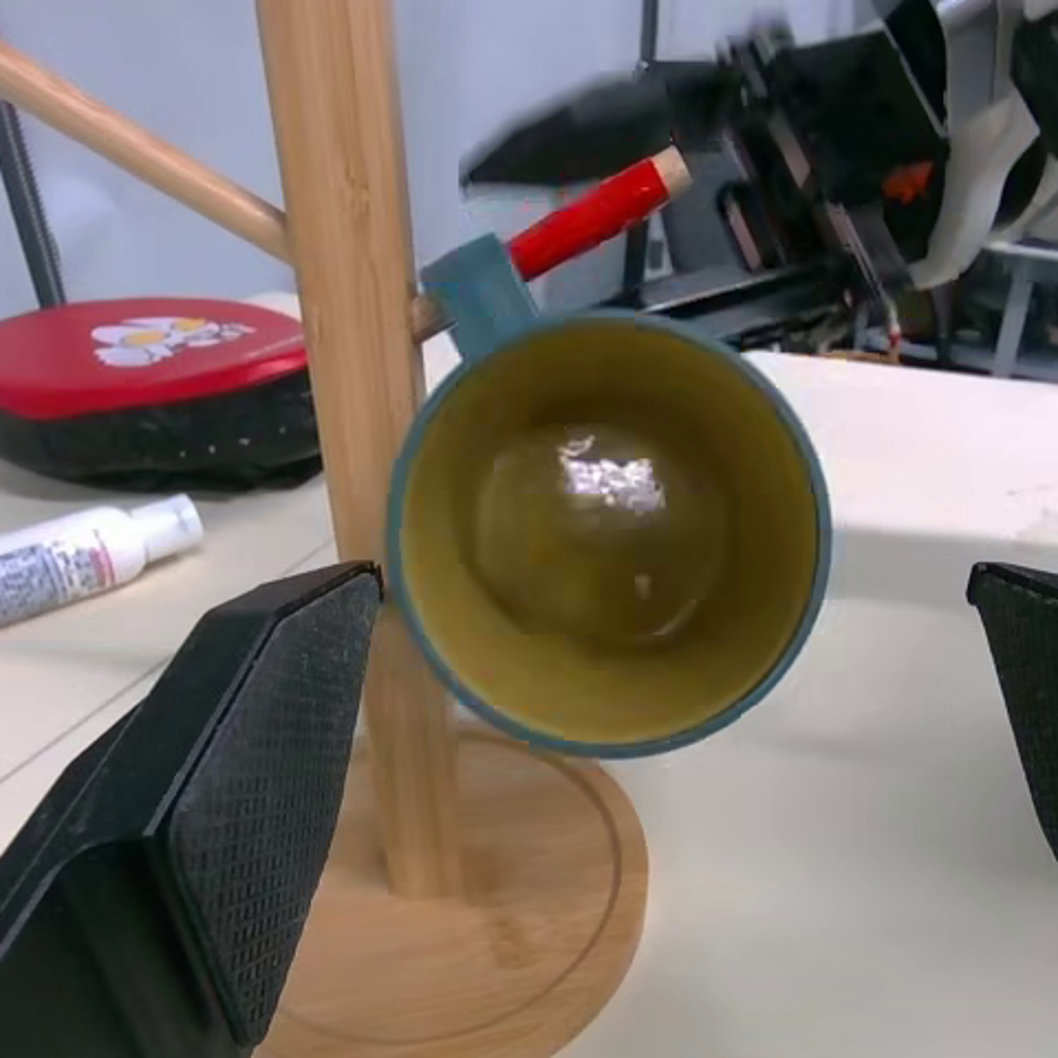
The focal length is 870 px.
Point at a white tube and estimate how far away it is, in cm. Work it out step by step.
Pixel: (27, 578)
Edges: (27, 527), (54, 609)
Apparent size = √((54 - 27)² + (609 - 527)²) = 86 px
Physical size ≈ 3.9 cm
Distance = focal length · physical size / apparent size = 870 · 3.9 / 86 = 39.5 cm
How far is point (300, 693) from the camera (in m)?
0.078
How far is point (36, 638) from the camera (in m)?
0.370
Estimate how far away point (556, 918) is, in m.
0.241
